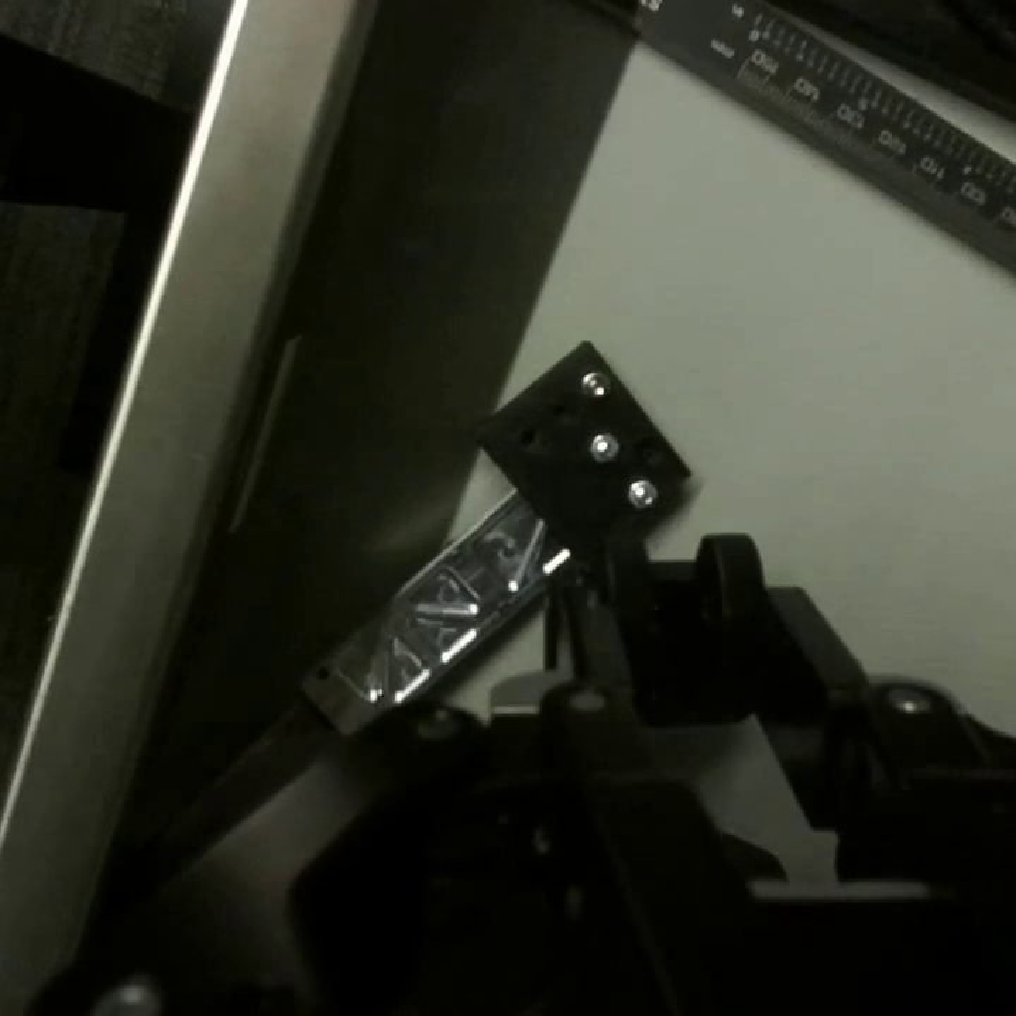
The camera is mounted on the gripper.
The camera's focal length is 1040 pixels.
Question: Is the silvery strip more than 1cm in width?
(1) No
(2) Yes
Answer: 2

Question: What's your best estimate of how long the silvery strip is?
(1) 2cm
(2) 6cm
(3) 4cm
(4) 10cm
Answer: 2

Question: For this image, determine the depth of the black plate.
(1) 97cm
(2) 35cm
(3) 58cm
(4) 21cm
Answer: 4

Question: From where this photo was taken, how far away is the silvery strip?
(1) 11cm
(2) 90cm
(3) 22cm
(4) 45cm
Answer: 3

